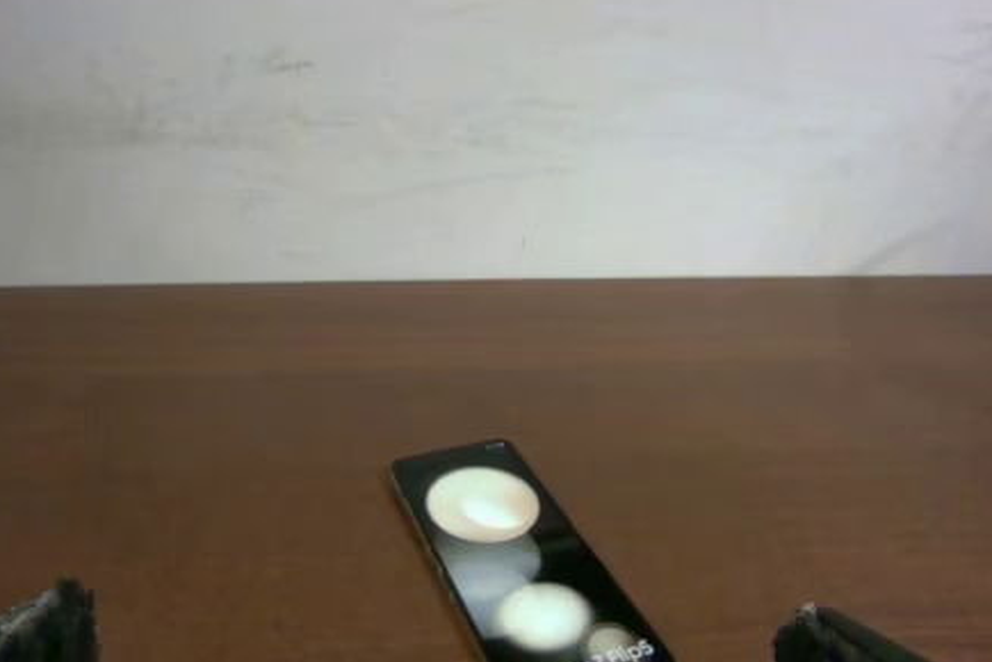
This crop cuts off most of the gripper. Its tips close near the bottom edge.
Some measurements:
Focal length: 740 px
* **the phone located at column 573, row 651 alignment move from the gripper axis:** 50mm to the right, then 158mm down
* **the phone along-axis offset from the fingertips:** 150mm
